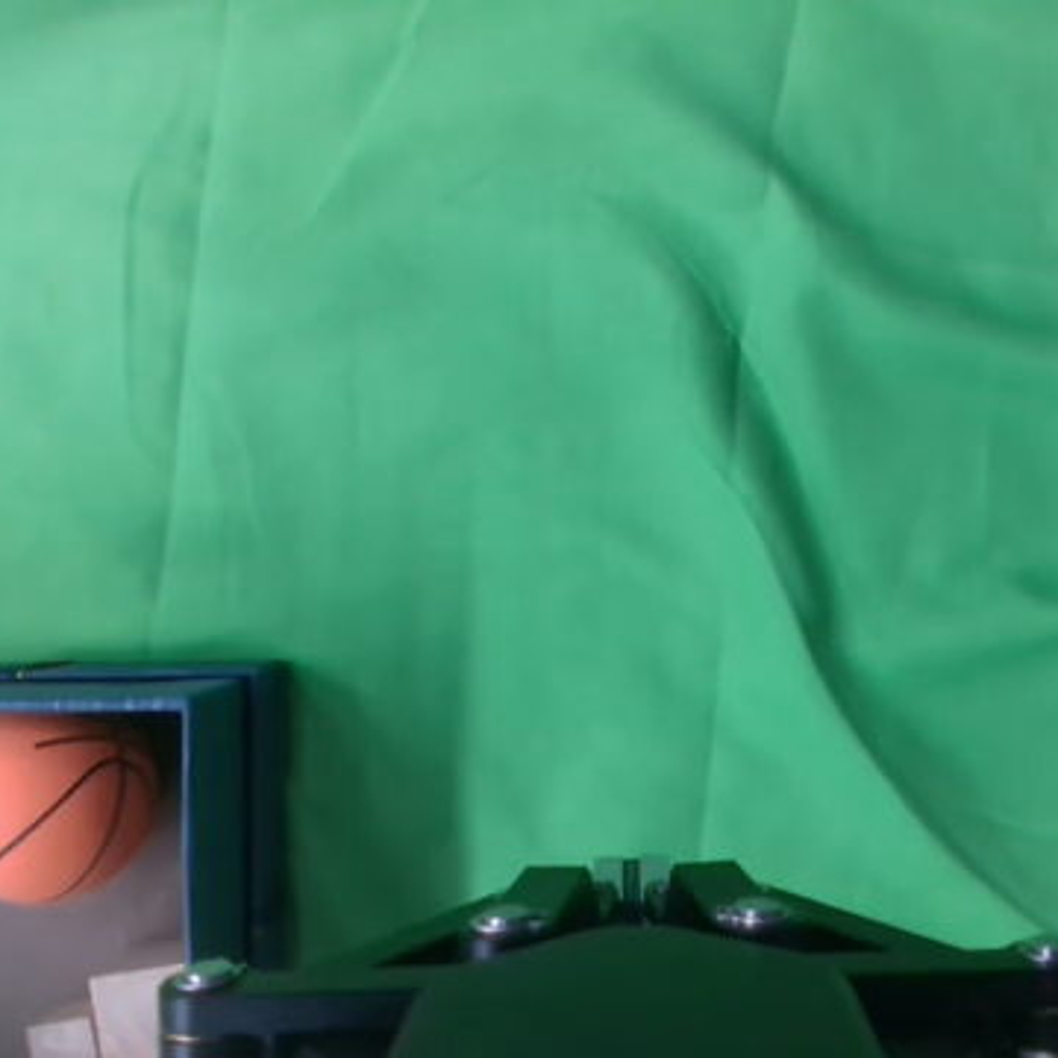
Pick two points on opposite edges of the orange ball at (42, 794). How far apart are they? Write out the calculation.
Physical size ≈ 5.0 cm
Edge pixels: (42, 715), (42, 903)
Apparent size = 903 - 715 = 188 px
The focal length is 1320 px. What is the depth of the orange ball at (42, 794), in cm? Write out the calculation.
Depth = focal length × physical size / apparent size = 1320 × 5.0 / 188 = 35.1 cm
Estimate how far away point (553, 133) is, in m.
0.426
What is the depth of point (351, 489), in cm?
42.5
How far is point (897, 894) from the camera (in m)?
0.424
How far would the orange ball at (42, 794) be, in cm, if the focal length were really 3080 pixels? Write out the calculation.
Depth = focal length × physical size / apparent size = 3080 × 5.0 / 188 = 81.9 cm
